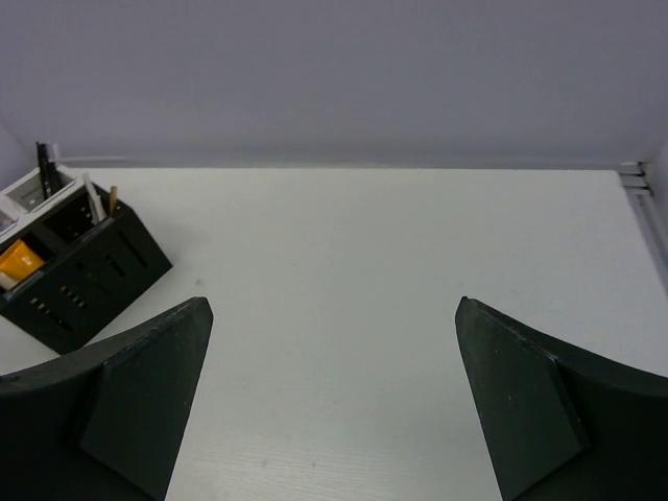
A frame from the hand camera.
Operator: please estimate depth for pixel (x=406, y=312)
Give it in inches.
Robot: 20.6 in
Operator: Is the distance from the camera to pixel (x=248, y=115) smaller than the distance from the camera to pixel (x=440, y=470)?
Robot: no
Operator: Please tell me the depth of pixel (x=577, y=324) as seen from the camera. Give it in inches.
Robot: 19.0 in
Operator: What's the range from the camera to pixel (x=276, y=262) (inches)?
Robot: 23.8 in
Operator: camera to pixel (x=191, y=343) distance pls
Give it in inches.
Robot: 5.1 in
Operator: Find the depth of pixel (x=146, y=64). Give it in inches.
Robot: 26.0 in
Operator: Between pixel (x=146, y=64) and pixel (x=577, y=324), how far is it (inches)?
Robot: 28.7 in
